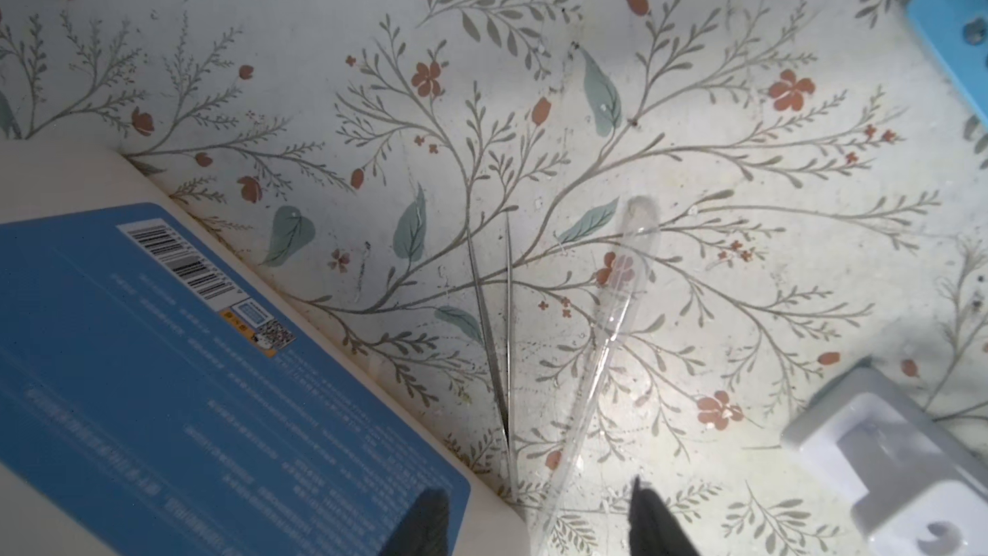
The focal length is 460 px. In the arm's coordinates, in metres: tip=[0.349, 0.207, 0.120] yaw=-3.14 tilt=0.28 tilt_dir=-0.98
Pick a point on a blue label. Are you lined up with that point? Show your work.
Blue label: at (102, 354)
Spot straight below the gripper: (573, 312)
Error right in the picture ≈ -0.134 m
Error up in the picture ≈ 0.012 m, after correcting for the viewing angle (in raw pixels, the point is below the landing spot)
Picture right, in the arm's axes = (cos(yaw), sin(yaw)) = (cos(-3.14), sin(-3.14)) = (-1.000, -0.002)
Picture up, in the arm's axes = (-sin(yaw), cos(yaw)) = (0.002, -1.000)
Move = error right × picture right + error up × picture up = -0.134 × (-1.000, -0.002) + 0.012 × (0.002, -1.000) = (0.134, -0.012) m
Target = tip + move = (0.349, 0.207) + (0.134, -0.012) = (0.483, 0.195) m
Length of the move = √(0.134² + (-0.012)²) = 0.135 m
Lined up (within 0.02 m)? 0.135 ≥ 0.02, so no
